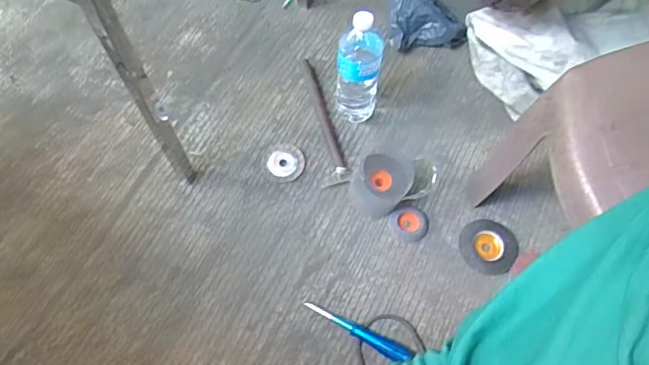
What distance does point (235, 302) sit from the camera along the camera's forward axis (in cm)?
88.1

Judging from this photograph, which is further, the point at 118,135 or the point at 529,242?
the point at 118,135

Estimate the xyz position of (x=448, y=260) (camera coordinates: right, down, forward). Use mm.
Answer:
(220, 139, 898)

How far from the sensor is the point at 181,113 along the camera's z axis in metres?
1.03

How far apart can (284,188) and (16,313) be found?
51.1 centimetres

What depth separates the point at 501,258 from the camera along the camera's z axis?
887mm

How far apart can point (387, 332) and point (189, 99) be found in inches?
23.85

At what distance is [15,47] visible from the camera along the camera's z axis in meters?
1.12

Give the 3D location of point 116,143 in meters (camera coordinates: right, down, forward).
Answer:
(-0.419, -0.078, 1.013)

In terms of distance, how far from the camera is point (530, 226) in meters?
0.93

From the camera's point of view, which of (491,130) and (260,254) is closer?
(260,254)

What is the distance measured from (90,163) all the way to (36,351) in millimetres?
357

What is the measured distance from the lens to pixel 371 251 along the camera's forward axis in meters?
0.91

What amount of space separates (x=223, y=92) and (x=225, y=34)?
158 mm

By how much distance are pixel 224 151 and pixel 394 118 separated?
1.141ft

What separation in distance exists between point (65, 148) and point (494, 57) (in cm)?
88.1

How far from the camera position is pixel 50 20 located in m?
1.13

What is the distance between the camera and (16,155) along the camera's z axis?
3.296 ft

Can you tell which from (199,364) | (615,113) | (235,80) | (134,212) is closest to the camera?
(615,113)

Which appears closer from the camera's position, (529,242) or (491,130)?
(529,242)

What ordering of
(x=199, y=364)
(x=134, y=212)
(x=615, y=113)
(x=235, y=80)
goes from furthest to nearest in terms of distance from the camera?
(x=235, y=80) → (x=134, y=212) → (x=199, y=364) → (x=615, y=113)

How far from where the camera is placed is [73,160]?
1000 millimetres

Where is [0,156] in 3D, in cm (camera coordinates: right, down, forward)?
(-64.5, -5.2, 100.3)
